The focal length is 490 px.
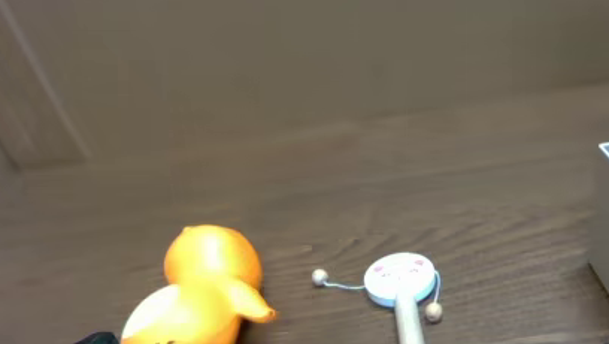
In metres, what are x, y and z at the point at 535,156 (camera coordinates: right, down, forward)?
(0.218, -0.015, 0.437)

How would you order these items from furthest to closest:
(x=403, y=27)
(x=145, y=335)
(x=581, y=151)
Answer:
(x=403, y=27), (x=581, y=151), (x=145, y=335)

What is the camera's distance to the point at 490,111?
1.772 ft

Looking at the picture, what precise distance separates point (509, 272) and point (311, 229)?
0.173m

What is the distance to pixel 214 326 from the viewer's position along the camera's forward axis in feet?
0.861

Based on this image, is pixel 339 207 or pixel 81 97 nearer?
pixel 339 207

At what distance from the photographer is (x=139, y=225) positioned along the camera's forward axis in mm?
507

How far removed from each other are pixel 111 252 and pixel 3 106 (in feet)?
1.035

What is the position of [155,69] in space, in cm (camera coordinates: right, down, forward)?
(-17.6, -12.2, 61.1)

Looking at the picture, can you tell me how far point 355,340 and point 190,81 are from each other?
412 millimetres

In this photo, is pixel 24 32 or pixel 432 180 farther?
pixel 24 32

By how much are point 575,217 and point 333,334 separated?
205mm

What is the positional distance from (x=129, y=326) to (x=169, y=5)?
1.339 feet

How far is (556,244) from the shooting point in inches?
13.02

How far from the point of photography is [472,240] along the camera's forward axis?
35.9 cm

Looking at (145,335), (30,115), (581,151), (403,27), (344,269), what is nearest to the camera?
(145,335)

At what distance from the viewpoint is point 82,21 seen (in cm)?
59.3

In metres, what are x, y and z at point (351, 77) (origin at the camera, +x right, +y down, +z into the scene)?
(0.058, -0.113, 0.582)

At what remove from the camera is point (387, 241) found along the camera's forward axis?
38.4 centimetres

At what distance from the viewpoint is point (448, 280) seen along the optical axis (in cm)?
32.9

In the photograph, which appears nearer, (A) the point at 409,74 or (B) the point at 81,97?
(A) the point at 409,74

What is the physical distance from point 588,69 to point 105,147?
61.9 cm

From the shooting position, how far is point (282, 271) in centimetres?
38.7
